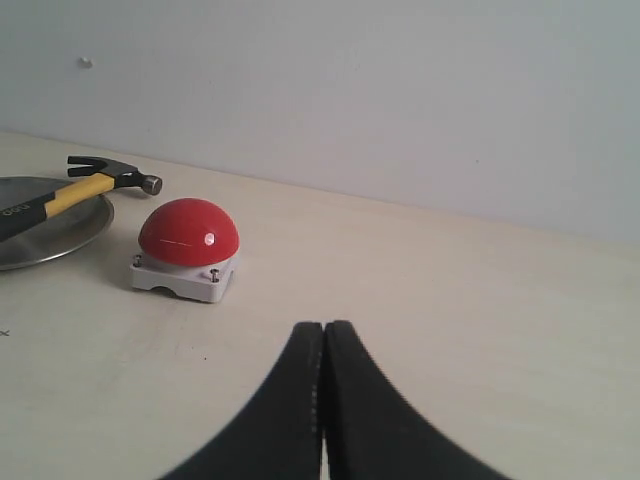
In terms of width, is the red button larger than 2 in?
Yes
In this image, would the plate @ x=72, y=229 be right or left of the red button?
Left
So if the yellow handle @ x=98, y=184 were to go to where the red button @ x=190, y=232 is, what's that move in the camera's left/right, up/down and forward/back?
Right by 5.0 in, down by 1.9 in and back by 4.2 in
